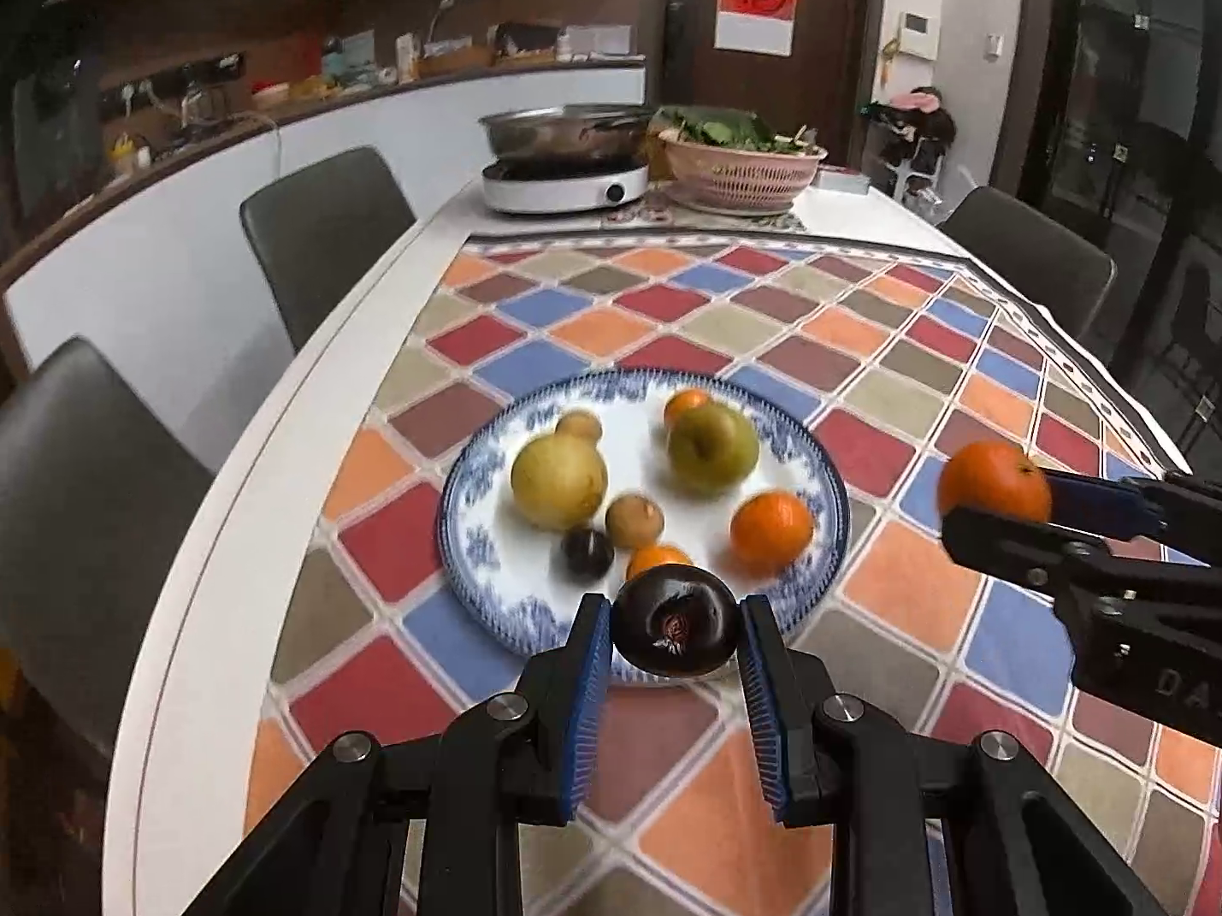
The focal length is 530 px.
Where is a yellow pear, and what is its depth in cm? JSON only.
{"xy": [558, 480], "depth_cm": 24.0}
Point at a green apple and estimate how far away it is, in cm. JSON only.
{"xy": [712, 448], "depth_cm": 26.4}
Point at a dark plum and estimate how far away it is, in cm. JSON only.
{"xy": [674, 629], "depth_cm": 11.3}
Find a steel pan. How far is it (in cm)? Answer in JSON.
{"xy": [565, 153], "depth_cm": 59.2}
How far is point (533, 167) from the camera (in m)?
0.621
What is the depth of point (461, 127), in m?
1.404
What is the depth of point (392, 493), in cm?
28.1
